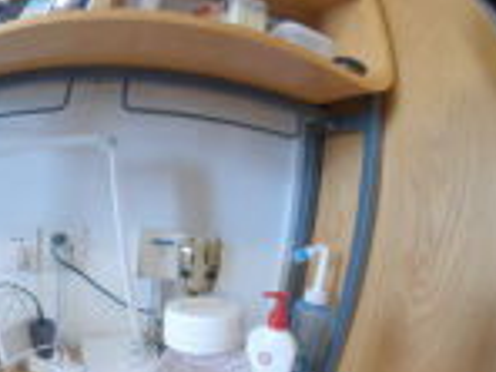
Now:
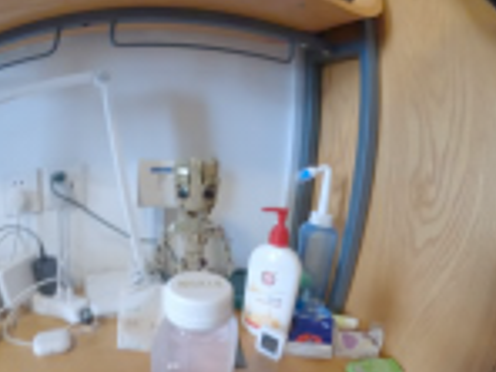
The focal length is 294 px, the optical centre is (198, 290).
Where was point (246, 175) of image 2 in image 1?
[243, 249]
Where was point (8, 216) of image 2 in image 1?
[6, 270]
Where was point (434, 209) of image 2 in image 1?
[425, 288]
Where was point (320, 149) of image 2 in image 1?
[316, 224]
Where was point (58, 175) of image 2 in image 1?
[59, 237]
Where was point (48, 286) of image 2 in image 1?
[45, 351]
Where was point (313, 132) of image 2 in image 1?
[310, 207]
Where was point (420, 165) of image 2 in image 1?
[415, 245]
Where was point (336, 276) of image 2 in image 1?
[328, 350]
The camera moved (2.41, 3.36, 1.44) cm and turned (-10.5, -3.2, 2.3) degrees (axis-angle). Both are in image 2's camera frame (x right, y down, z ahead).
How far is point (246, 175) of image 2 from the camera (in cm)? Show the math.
Same point in image 1: (243, 249)
Lens distortion: too large to triangulate
Depth by eye ≈ 54.8 cm
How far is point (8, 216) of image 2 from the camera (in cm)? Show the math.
Same point in image 1: (6, 270)
Lens distortion: too large to triangulate
Depth by eye ≈ 46.5 cm
